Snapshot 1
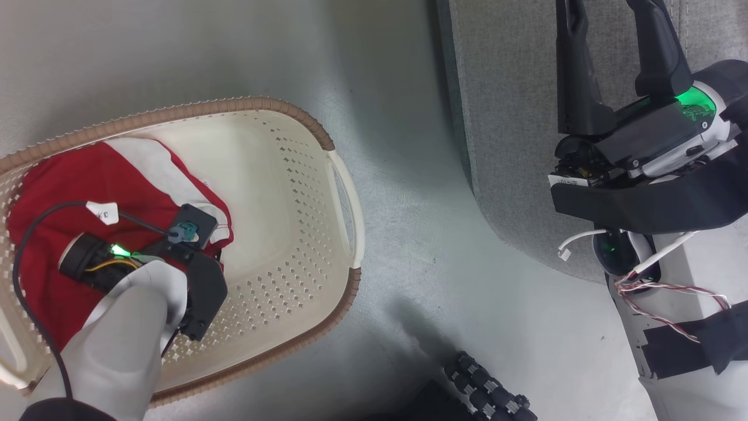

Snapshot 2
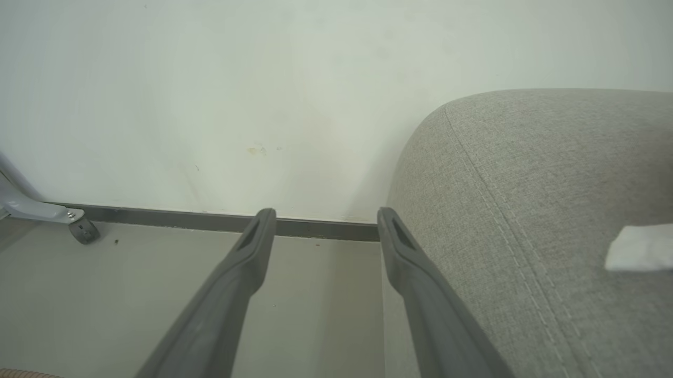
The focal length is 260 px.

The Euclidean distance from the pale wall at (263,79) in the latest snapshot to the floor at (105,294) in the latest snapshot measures 485 mm.
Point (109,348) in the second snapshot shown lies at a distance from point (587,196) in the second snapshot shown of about 599 mm.
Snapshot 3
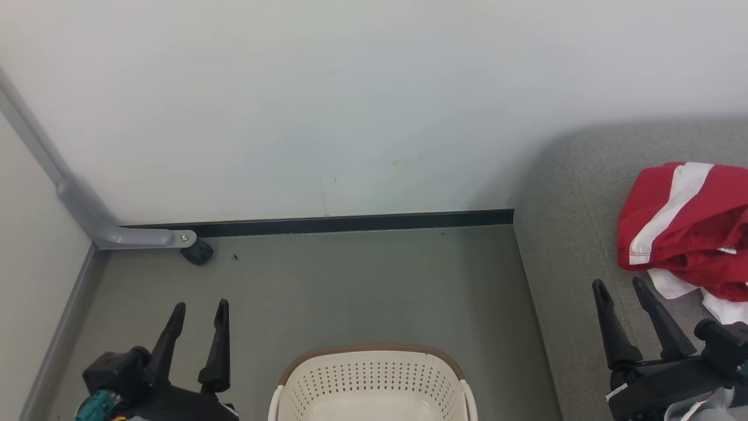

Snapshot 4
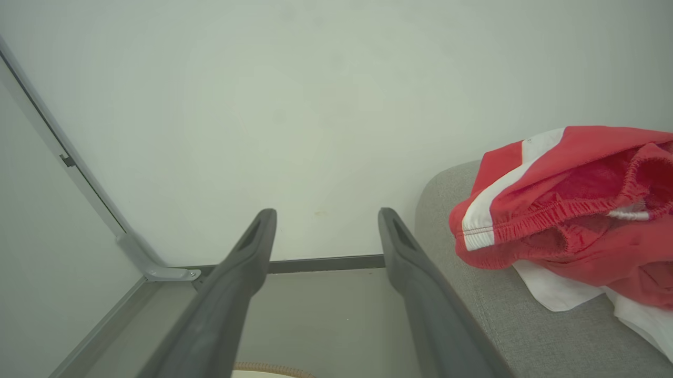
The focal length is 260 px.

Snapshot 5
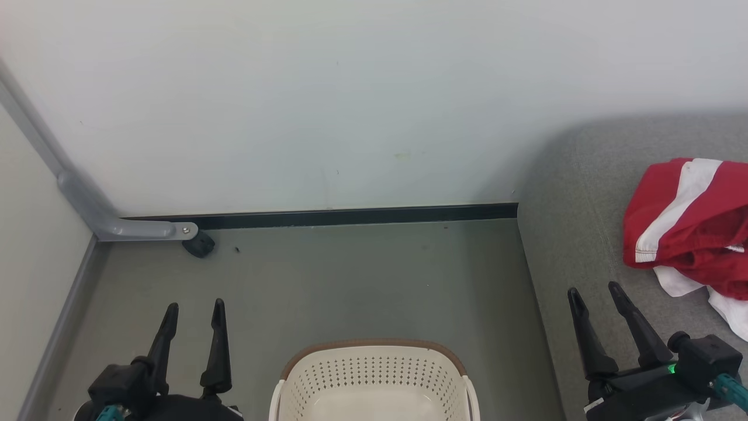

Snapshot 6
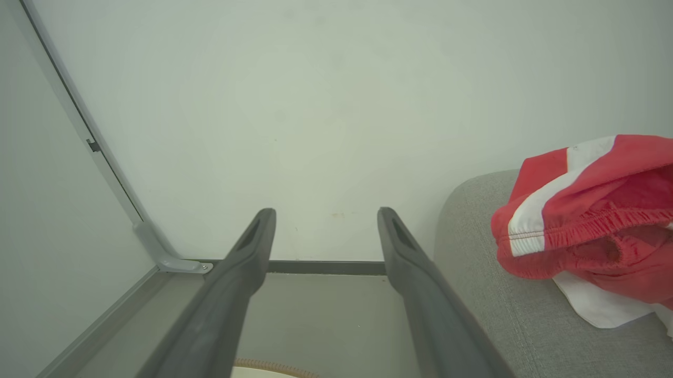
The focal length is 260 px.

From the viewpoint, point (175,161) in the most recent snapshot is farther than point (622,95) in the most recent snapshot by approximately 280 mm.
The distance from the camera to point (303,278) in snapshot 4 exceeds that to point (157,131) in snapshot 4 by 174 mm.
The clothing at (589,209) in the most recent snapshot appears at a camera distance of 174 mm.
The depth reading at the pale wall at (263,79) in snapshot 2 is 363 mm.
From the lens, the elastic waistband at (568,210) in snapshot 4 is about 182 mm away.
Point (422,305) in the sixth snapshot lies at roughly 69 mm from the camera.
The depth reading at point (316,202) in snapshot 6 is 650 mm.
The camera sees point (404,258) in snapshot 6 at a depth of 84 mm.
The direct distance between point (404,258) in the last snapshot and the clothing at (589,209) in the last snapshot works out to 180 mm.
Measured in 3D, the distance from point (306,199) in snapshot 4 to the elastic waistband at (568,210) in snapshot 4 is 526 mm.
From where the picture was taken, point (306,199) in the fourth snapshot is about 647 mm away.
